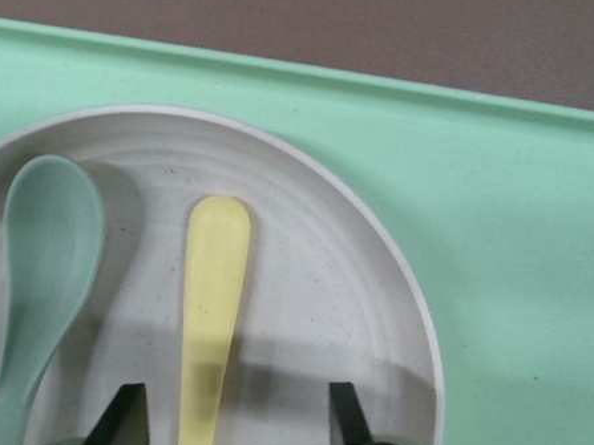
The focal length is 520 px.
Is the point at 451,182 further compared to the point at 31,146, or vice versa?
the point at 451,182

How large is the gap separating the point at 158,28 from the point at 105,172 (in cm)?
5.7

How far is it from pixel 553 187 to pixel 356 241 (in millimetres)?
74

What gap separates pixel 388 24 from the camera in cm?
18.6

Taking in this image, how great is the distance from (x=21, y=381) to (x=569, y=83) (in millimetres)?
219

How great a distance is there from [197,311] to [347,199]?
67 millimetres

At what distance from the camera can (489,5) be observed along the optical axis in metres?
0.185

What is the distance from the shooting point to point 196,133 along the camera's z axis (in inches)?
6.93

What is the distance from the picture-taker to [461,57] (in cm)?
18.7

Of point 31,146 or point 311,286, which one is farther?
point 311,286

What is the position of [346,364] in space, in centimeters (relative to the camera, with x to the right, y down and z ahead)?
(1.8, 5.3, 19.4)

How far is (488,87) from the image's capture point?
18.8 centimetres

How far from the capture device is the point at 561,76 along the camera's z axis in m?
0.187

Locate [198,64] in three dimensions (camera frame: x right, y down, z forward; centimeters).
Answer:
(-3.6, -5.7, 18.4)

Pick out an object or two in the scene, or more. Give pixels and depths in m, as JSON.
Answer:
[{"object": "teal spoon", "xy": [44, 284], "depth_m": 0.176}, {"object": "fork", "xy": [206, 338], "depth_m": 0.183}]

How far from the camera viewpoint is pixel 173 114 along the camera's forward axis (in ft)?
0.533

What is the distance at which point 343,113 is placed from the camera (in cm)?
18.8
